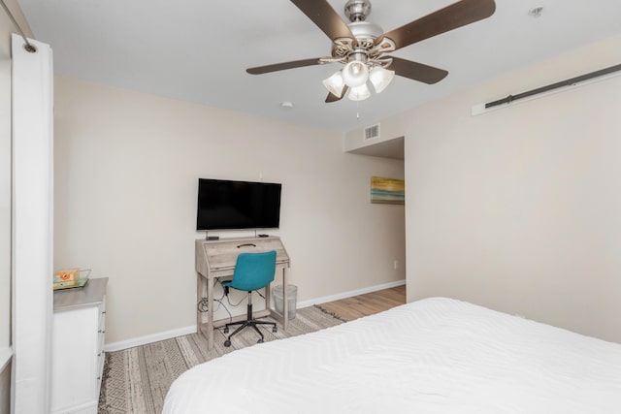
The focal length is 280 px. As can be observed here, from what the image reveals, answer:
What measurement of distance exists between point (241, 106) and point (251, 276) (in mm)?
1847

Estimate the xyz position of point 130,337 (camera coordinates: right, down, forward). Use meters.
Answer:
(-1.74, 1.26, 2.75)

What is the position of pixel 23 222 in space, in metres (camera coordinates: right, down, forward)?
(-1.58, 0.09, 1.57)

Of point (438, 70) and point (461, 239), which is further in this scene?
point (461, 239)

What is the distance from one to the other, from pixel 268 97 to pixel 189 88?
744 millimetres

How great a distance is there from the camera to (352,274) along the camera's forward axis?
432cm

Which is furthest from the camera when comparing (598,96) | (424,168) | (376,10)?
(424,168)

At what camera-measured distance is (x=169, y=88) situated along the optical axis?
8.87ft

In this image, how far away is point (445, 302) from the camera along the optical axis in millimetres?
1909

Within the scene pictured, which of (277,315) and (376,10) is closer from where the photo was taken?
(376,10)

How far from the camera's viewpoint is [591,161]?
201 cm

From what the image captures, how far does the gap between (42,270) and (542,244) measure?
3.39 m

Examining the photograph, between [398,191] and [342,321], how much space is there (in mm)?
2440

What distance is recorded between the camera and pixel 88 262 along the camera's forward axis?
256cm

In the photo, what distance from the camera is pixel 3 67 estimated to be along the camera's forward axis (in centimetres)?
150

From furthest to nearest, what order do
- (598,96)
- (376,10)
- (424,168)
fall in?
(424,168), (598,96), (376,10)

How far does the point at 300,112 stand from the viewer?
132 inches

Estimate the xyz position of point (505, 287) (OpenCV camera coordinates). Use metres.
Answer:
(1.66, 0.69, 2.44)

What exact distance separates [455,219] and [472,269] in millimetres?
487

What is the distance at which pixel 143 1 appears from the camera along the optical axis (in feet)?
5.16

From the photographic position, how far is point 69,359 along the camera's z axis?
1.76m

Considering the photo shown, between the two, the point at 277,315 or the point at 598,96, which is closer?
the point at 598,96

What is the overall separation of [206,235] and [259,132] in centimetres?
138
